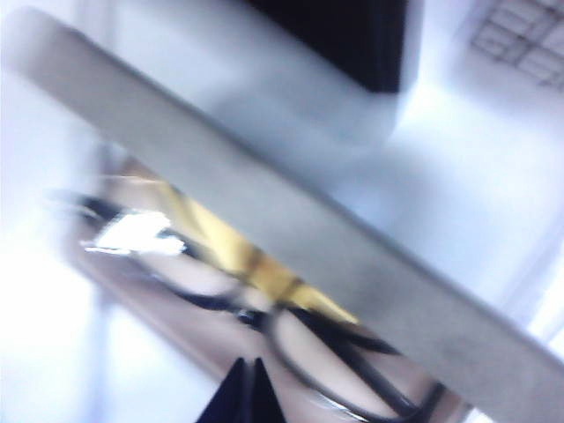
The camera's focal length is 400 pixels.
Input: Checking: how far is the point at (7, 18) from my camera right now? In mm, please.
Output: Roughly 206 millimetres from the viewpoint.
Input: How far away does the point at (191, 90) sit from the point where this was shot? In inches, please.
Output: Somewhere near 7.3 inches.
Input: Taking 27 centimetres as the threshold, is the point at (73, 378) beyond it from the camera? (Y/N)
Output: N
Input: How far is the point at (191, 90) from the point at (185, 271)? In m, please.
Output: About 0.084 metres.
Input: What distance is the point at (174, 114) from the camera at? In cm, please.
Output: The point at (174, 114) sits about 10.1 centimetres away.
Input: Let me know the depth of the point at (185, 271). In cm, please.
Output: Roughly 18.2 centimetres from the viewpoint.
